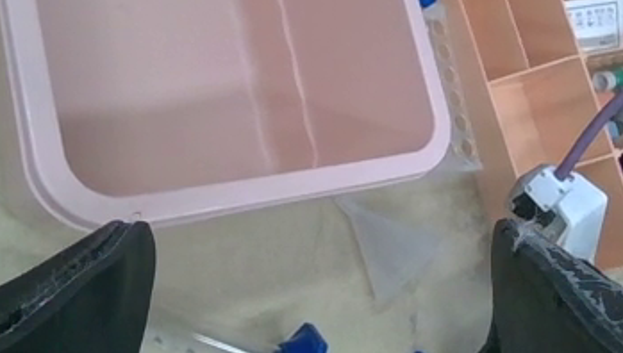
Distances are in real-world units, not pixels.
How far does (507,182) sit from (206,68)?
0.248 meters

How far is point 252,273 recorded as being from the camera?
485 mm

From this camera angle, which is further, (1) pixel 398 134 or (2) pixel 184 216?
(1) pixel 398 134

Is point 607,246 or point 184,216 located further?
point 607,246

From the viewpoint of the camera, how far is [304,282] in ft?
1.657

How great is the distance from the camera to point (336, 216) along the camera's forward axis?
1.737ft

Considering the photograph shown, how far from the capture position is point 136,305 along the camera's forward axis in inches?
5.58

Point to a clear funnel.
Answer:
(391, 243)

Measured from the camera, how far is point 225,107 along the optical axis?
0.494 m

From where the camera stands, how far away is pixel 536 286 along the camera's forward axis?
4.49 inches

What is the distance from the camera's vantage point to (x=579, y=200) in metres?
0.446

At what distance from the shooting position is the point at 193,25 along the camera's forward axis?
19.49 inches

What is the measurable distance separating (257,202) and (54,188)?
0.273ft

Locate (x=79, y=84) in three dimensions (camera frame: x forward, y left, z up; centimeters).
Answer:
(44.6, 13.3, 5.4)

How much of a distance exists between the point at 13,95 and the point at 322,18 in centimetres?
21.8

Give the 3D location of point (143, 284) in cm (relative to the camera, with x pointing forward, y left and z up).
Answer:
(14.5, 3.0, -1.9)

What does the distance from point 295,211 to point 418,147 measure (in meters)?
0.139

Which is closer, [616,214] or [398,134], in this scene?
[398,134]
